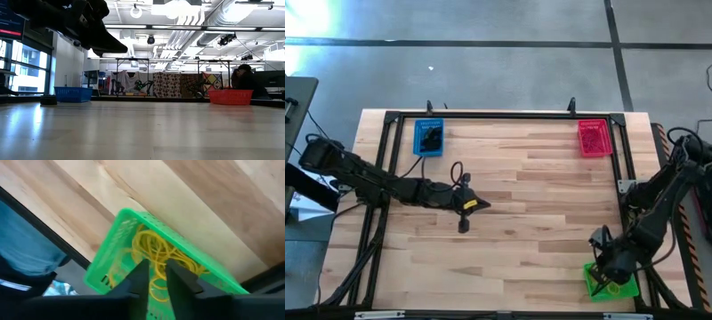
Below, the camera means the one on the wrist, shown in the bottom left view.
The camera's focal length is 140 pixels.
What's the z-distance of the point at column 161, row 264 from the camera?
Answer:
Roughly 18.4 cm
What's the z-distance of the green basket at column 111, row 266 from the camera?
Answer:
Roughly 20.4 cm
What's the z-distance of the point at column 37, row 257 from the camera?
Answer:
Roughly 45.2 cm
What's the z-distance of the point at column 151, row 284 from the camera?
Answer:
Roughly 20.8 cm
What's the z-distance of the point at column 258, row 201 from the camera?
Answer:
Roughly 14.5 cm
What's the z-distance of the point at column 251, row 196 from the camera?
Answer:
Roughly 14.5 cm
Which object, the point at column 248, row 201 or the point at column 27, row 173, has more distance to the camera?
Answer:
The point at column 27, row 173
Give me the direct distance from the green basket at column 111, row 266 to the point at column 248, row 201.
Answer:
Roughly 18.0 cm
